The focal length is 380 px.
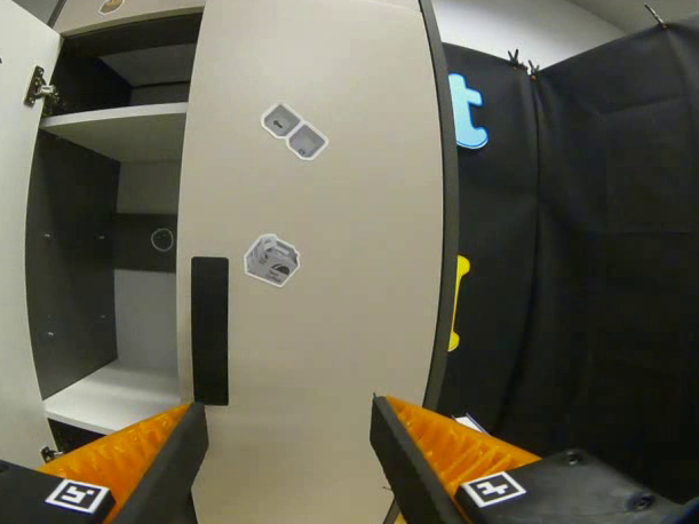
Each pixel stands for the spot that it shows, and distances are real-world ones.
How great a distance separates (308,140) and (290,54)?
0.117m

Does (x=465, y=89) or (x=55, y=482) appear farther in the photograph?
(x=465, y=89)

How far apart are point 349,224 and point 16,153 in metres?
0.401

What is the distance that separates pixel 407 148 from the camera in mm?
347

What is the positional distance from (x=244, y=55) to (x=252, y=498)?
1.893 ft

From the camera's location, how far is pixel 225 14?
0.314 metres

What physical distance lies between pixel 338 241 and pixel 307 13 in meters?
0.302

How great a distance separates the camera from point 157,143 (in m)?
0.474

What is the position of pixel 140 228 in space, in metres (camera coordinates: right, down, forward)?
(-0.393, -0.070, 0.610)

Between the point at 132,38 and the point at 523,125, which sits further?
the point at 523,125

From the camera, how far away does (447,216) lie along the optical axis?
1.164 ft

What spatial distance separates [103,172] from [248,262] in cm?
42.7

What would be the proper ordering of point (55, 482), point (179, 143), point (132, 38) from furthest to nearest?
point (179, 143) → point (132, 38) → point (55, 482)

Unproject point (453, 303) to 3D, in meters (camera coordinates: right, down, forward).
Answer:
(0.107, 0.048, 0.362)

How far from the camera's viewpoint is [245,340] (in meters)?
0.332

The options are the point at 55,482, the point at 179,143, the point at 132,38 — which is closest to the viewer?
the point at 55,482

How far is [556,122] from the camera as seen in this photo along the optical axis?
99.8 cm

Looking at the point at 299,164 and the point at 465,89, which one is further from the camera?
the point at 465,89

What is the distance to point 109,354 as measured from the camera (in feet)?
1.910

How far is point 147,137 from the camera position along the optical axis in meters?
0.440

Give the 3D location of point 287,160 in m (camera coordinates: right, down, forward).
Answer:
(-0.056, -0.108, 0.331)

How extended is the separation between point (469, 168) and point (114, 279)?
3.220 ft

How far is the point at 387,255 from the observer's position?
1.146ft
